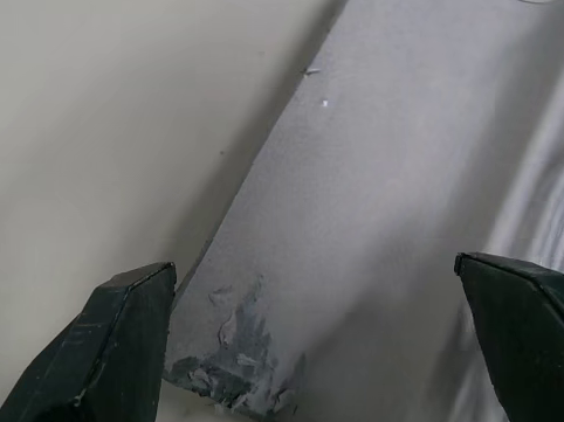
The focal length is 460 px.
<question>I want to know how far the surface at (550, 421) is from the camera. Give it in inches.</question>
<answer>2.8 in</answer>
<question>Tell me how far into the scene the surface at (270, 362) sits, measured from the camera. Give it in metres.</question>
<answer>0.103 m</answer>
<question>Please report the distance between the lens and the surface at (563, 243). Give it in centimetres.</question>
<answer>11.9 cm</answer>
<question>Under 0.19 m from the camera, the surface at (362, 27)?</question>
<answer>Yes</answer>
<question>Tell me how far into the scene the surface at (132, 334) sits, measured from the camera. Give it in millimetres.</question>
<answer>73 mm</answer>
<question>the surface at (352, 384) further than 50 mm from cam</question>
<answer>Yes</answer>
